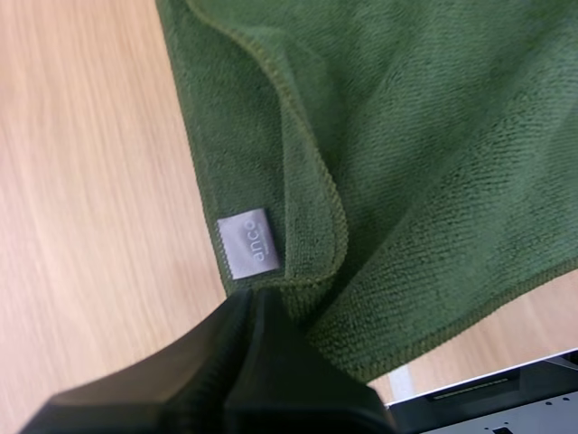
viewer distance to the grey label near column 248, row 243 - 18.0 centimeters.
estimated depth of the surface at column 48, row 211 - 18.3 centimeters.
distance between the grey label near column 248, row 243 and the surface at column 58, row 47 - 14.5 centimeters.
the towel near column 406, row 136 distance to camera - 19.1 centimeters.
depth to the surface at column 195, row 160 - 18.4 centimeters.
